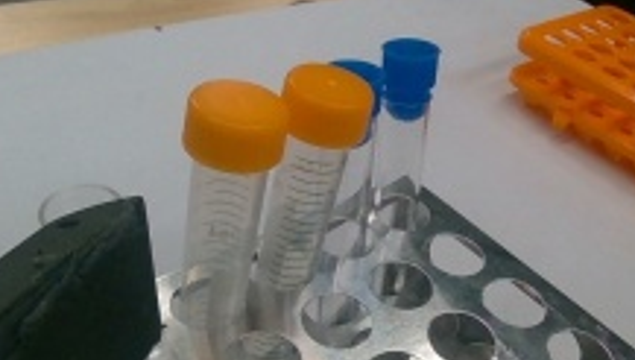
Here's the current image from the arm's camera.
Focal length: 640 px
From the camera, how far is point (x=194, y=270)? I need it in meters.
0.148 meters
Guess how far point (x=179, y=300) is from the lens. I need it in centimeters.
15.9 centimeters
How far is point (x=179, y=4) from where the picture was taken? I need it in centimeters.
51.5 centimeters
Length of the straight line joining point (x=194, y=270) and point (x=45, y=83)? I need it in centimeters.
26.2 centimeters
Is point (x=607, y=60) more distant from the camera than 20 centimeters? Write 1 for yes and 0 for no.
1
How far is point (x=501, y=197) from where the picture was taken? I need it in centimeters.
34.0 centimeters
